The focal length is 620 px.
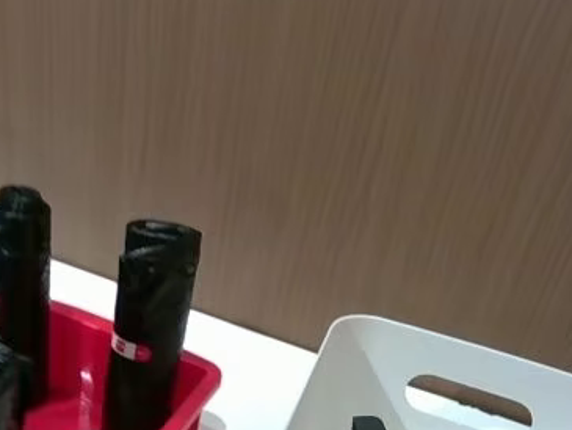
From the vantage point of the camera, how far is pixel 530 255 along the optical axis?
48.4 cm

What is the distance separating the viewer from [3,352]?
0.232m

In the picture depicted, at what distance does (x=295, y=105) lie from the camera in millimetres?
503

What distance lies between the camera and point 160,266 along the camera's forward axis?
13.64 inches

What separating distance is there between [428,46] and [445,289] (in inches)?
7.47

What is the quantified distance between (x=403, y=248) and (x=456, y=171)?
0.075m

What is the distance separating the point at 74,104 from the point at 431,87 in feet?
1.042

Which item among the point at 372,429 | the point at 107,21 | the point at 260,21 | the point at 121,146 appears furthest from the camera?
the point at 121,146

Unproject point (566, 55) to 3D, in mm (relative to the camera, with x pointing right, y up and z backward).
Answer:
(183, 104, -436)

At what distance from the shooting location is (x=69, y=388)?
1.435 ft

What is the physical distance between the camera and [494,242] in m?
0.490

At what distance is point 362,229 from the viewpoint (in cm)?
51.9

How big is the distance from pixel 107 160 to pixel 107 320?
0.201 metres

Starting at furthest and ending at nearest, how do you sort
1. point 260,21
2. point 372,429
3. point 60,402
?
point 260,21 → point 60,402 → point 372,429

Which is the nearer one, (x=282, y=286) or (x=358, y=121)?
(x=358, y=121)

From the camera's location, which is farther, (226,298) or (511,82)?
(226,298)

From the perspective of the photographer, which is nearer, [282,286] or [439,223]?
[439,223]

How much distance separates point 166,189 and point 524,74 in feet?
0.995

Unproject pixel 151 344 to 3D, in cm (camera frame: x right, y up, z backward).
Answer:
(-8.1, -7.8, -36.1)

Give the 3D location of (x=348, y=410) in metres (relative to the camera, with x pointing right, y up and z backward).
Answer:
(0.043, -0.135, -0.427)

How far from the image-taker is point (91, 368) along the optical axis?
0.430m

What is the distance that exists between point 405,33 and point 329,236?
169mm

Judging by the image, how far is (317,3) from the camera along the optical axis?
47.3 centimetres
